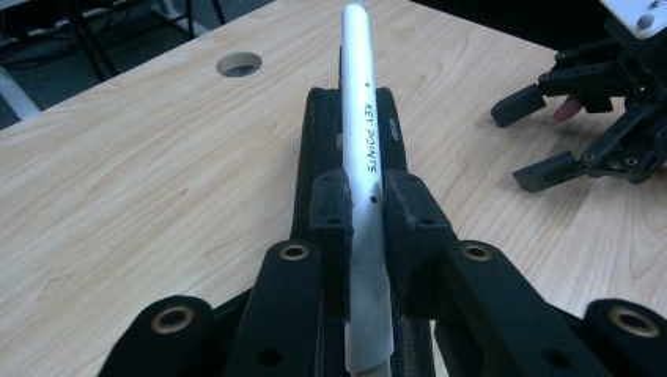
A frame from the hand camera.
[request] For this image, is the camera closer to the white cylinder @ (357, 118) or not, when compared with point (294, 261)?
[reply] no
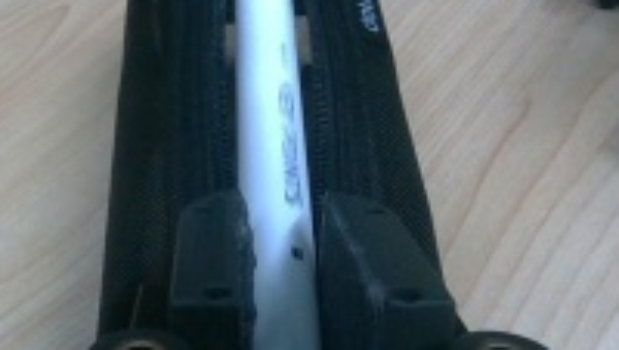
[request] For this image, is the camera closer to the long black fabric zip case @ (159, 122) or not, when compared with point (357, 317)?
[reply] no
